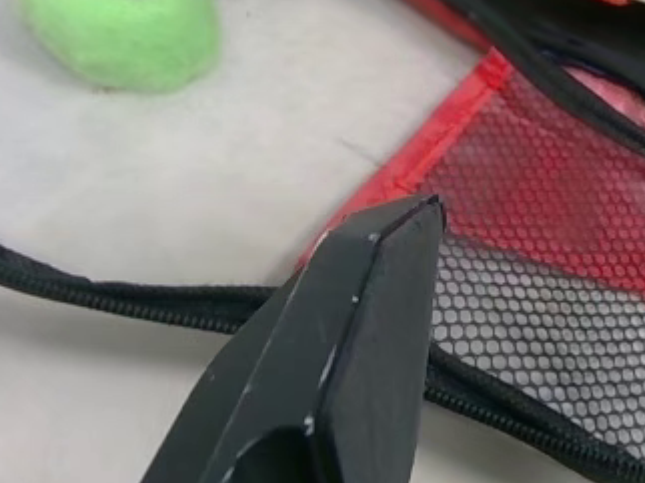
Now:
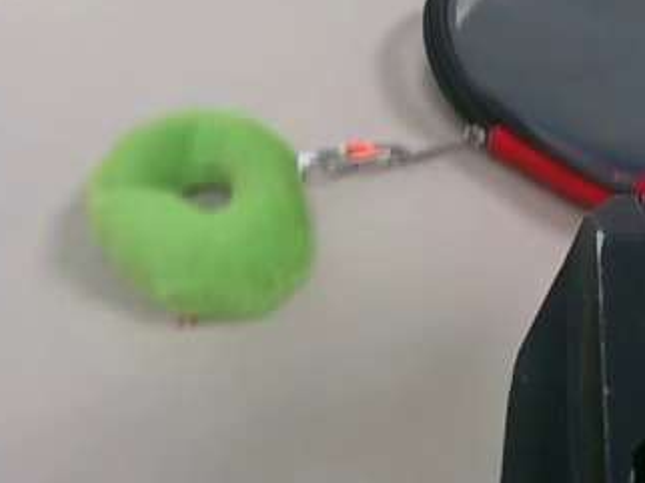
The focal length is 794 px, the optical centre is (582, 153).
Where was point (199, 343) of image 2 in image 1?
[114, 105]
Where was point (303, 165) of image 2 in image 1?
out of view
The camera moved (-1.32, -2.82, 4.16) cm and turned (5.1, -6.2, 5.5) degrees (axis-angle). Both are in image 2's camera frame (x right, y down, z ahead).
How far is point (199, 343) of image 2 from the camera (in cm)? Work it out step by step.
Same point in image 1: (114, 105)
Lens distortion: small
With the camera's turn undone = (114, 105) rotated by (-5.1, 6.2, -5.5) degrees = (224, 215)
Parallax in y = 215 - 343 = -128 px
Pixels from centre = 215 - 153 = 62 px
Depth = (focal length × move down - pixels from centre × move ahead) / parallax = (794 × (-2.82) - 62 × 4.16) / (-128) = (-2239.08 - 257.92) / (-128) = -2497 / (-128) = 19.5 cm
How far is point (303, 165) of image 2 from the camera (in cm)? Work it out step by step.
Same point in image 1: out of view, so can't triangulate
Estimated depth ≈ 24.2 cm
